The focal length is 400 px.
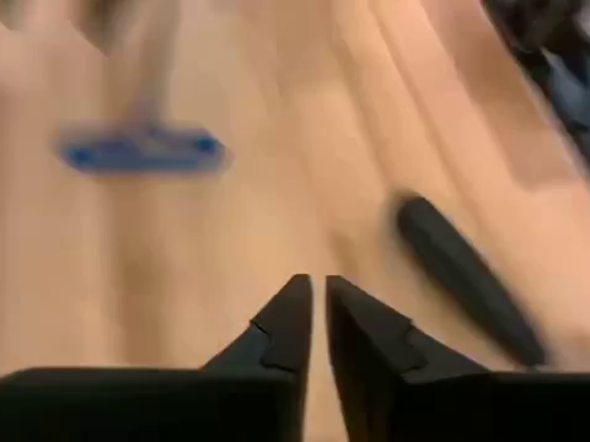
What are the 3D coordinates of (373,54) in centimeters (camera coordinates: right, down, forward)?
(5.9, -12.7, 30.7)

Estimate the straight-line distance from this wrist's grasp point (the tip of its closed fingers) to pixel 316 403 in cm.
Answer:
12.2

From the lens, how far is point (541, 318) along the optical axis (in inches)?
9.10

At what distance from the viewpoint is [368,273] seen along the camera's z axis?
0.24m

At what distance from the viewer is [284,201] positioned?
0.828 feet

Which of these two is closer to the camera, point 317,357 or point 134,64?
point 317,357

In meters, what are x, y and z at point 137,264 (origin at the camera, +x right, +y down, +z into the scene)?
(-0.093, 0.026, 0.230)

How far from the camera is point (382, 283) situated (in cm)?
23.5

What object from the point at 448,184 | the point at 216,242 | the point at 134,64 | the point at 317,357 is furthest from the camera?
the point at 134,64

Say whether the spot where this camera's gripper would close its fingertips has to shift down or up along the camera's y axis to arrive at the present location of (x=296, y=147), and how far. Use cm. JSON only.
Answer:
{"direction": "up", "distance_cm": 6.9}

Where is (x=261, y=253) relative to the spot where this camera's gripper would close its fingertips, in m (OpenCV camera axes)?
(-0.026, -0.001, 0.128)

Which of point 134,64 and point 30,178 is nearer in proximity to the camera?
point 30,178

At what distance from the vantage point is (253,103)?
0.925 ft

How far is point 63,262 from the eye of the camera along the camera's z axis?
0.23m

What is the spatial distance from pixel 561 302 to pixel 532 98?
152 mm

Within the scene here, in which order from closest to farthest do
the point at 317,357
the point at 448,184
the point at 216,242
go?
the point at 317,357 < the point at 216,242 < the point at 448,184

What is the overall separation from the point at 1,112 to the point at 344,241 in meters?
0.25

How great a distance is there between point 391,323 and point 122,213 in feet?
0.69

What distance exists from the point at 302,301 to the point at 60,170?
231mm

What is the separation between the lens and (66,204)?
9.54 inches

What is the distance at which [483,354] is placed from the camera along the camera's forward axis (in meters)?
0.22

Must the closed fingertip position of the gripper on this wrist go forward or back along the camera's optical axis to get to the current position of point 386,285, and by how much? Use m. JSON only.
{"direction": "forward", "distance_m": 0.124}

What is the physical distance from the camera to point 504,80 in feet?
1.00

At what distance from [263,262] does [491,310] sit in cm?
13.2

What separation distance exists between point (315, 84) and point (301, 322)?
24.8cm

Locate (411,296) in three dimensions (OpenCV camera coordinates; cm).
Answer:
(6.7, 4.4, 23.2)
